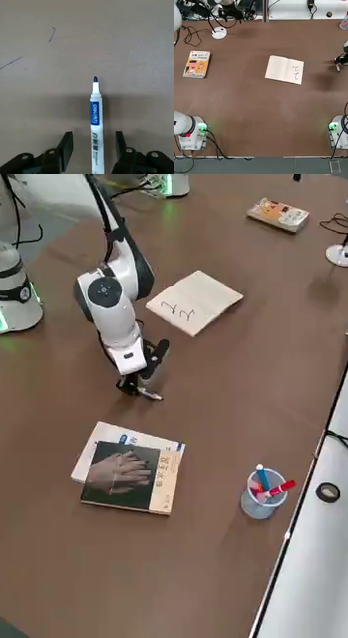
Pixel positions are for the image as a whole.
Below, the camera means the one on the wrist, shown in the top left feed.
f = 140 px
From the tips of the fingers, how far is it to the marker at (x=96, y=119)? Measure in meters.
~0.020 metres
